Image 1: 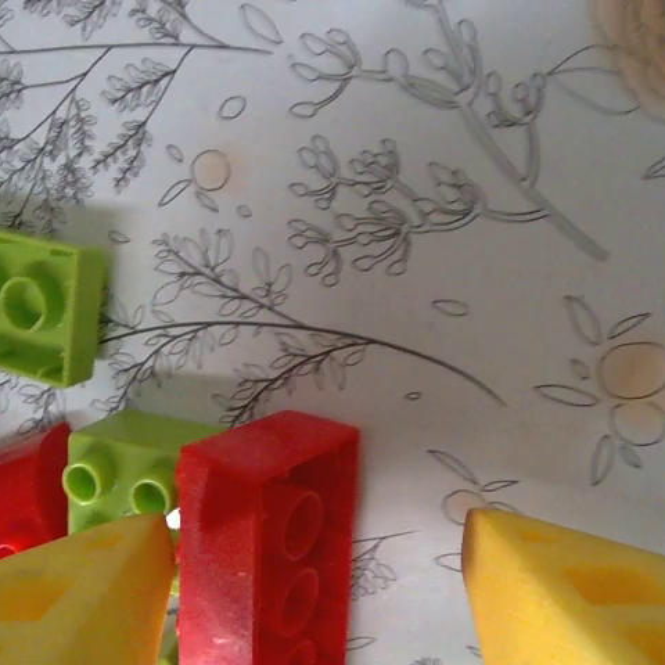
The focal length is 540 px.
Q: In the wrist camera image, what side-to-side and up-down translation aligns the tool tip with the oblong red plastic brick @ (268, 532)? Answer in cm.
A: 0.9cm to the left and 0.2cm up
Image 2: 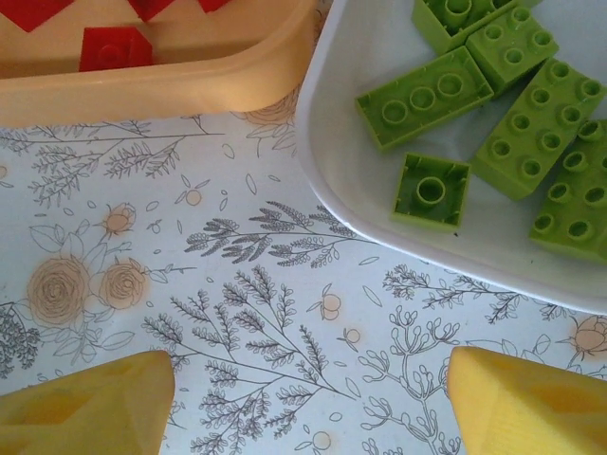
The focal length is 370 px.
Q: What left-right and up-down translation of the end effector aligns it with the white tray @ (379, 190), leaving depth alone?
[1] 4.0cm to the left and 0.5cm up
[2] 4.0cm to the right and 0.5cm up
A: 2
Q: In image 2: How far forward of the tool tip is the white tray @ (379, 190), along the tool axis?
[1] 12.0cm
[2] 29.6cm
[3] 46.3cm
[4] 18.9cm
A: 1
